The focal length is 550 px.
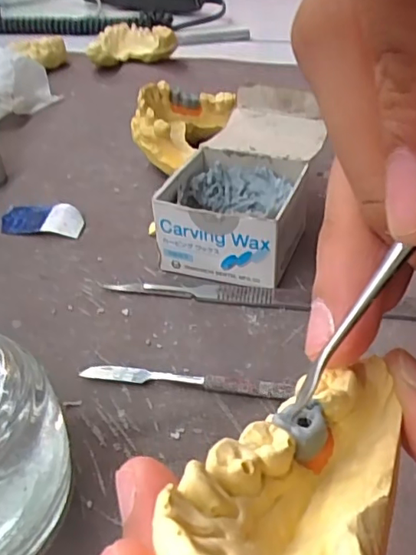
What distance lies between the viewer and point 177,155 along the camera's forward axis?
12.25 inches

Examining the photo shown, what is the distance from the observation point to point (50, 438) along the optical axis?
0.157 meters

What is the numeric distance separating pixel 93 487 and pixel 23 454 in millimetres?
25

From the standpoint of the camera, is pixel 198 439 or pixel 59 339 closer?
pixel 198 439

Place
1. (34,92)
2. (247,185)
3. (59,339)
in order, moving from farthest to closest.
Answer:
(34,92), (247,185), (59,339)

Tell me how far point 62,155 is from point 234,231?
165mm

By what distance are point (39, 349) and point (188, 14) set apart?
0.494 m

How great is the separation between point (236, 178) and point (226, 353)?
9.6 cm

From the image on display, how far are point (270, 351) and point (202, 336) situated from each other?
2.7 cm

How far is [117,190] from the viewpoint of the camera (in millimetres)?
312

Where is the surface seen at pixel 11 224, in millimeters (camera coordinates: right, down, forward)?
(-97, -25, 286)

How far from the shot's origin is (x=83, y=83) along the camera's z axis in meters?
0.455

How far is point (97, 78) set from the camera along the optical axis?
46.6 centimetres

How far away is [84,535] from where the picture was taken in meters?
0.152

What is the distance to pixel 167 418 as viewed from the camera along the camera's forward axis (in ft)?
0.602

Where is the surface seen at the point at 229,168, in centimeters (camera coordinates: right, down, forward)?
(1.1, -5.1, 26.9)

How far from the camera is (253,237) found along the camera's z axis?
22.4cm

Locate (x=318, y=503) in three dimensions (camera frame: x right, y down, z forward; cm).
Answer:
(1.7, 3.4, 8.0)

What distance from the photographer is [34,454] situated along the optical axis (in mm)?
153

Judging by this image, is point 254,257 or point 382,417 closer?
point 382,417

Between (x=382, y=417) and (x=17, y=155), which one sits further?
(x=17, y=155)

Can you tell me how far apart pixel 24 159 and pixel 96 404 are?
0.680ft

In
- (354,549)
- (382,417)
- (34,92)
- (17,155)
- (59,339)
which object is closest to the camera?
(354,549)
